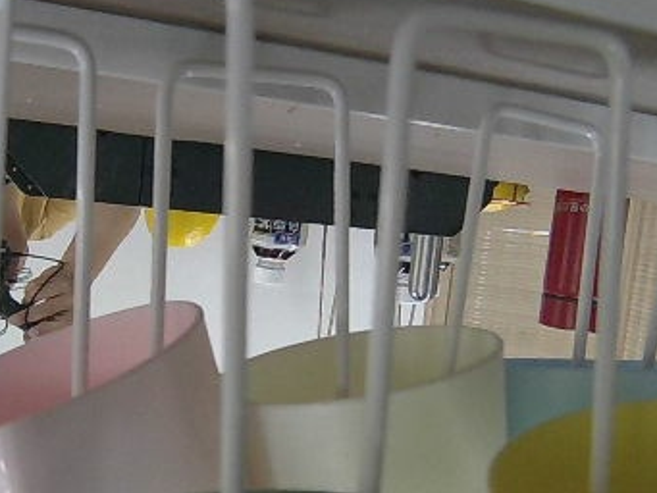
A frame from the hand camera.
<question>Out of the spot at (434, 116) and the spot at (62, 110), which is closer in?</question>
<answer>The spot at (434, 116)</answer>
<question>What is the true 3D distance from the spot at (49, 364) to the spot at (434, 116)?</question>
<answer>Approx. 4.9 in</answer>
<question>Depth reading at the spot at (49, 364)?</question>
<answer>Approx. 9.0 in</answer>
<question>Would the spot at (334, 4) be farther from the viewpoint than the spot at (330, 216)? Answer yes or no.</question>
<answer>No</answer>
